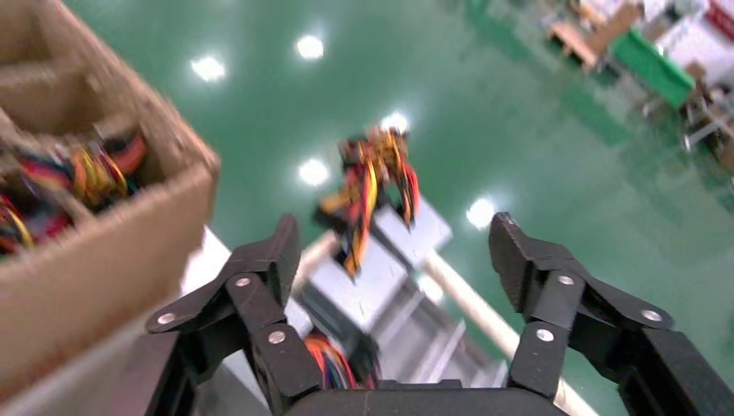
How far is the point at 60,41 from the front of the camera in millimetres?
372

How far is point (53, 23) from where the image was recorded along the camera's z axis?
36.7cm

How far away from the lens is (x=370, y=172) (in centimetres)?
38.5
